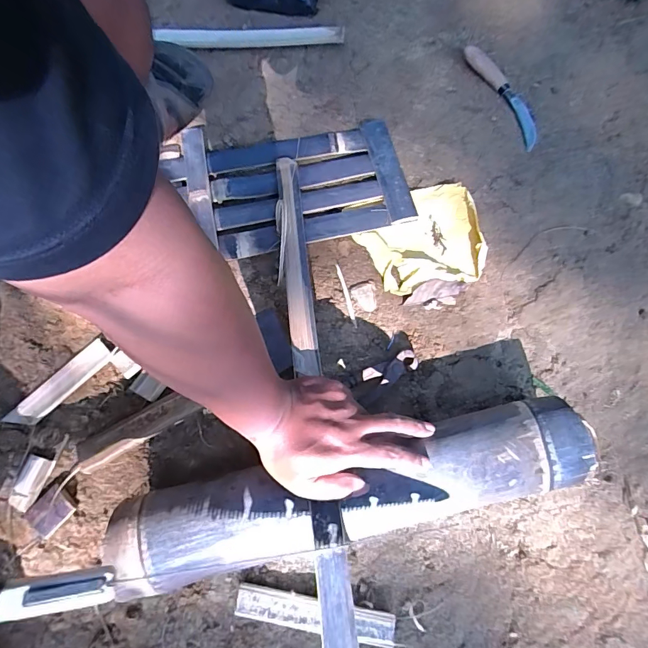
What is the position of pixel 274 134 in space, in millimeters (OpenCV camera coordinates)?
(-76, -292, 612)

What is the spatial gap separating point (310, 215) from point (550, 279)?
1.105ft

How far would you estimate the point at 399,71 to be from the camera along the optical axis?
2.151 ft

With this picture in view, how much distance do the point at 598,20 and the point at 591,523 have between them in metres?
0.814

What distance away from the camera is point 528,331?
20.08 inches

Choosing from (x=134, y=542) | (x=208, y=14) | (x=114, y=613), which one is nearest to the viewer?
(x=134, y=542)

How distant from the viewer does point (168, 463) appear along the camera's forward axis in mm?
488

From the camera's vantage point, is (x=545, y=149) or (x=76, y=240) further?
(x=545, y=149)

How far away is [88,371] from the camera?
509 mm

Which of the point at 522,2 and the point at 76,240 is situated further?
the point at 522,2

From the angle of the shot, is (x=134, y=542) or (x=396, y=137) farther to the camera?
(x=396, y=137)

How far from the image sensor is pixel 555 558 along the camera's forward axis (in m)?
0.446

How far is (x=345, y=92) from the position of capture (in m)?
0.638

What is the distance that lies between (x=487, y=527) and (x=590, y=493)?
0.127 meters

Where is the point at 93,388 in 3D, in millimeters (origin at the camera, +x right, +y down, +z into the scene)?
(-287, 79, 511)

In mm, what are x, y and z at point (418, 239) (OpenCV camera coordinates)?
(136, -121, 573)

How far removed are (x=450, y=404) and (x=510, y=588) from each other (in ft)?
0.658

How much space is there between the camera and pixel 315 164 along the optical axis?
1.937 feet

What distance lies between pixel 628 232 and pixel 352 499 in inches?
20.75

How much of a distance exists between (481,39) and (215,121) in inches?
18.32

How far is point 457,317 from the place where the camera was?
1.715 ft

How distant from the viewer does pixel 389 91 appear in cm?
64.8

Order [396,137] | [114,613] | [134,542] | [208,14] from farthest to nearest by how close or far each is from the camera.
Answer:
[208,14], [396,137], [114,613], [134,542]
